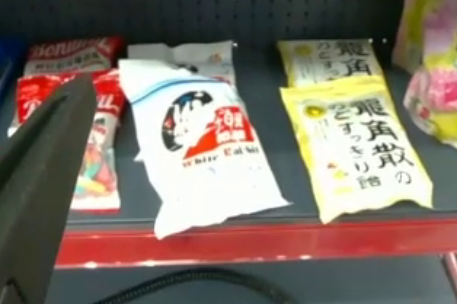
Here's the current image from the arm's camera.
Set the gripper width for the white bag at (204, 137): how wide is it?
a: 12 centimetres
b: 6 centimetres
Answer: a
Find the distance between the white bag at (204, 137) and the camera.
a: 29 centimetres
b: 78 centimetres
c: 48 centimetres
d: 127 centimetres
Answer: c
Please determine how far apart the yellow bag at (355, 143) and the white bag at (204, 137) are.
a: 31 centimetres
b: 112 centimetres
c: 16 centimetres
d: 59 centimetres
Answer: c
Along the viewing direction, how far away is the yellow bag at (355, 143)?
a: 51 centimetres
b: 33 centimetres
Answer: a
